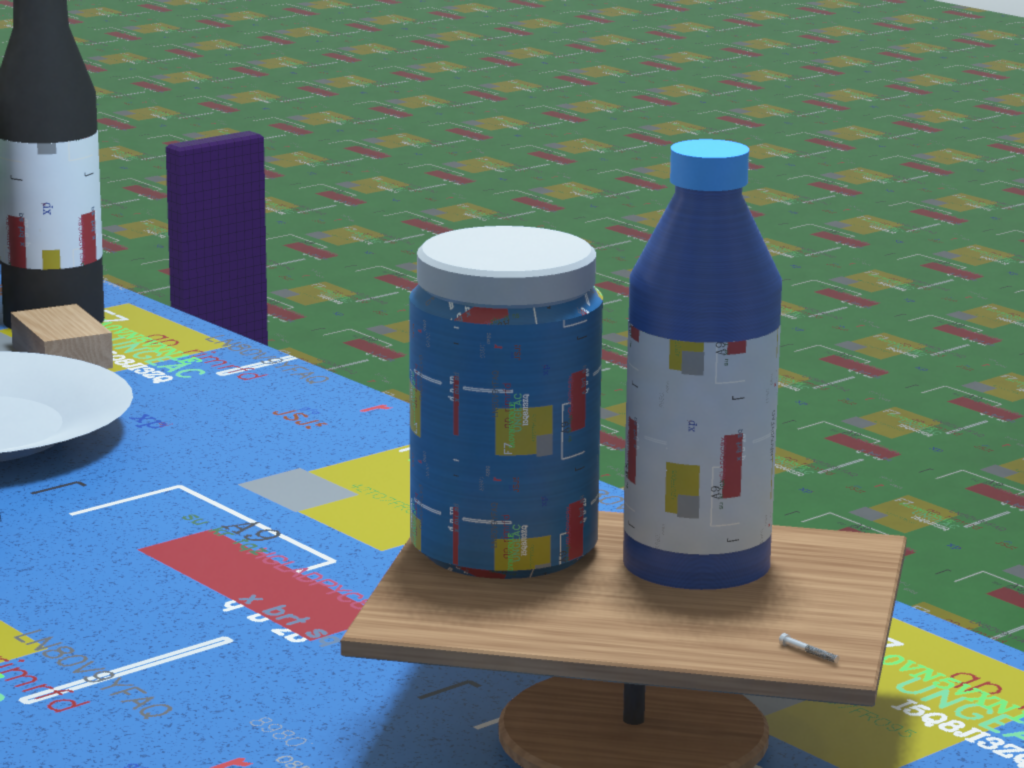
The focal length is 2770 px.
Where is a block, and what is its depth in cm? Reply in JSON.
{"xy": [62, 334], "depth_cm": 155.6}
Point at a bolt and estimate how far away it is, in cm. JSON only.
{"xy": [807, 648], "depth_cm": 102.8}
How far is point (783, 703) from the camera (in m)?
1.148
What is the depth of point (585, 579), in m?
1.098
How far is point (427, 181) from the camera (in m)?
4.950
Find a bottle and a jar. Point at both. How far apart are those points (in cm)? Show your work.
Bottle: at (702, 382), depth ≈ 106.2 cm
Jar: at (505, 401), depth ≈ 106.8 cm
Offset across the image ≈ 7.6 cm
Depth offset = 106.8 − 106.2 = 0.6 cm
Distance = √(offset across the image² + depth offset²) = √(7.6² + 0.6²) = 7.6 cm
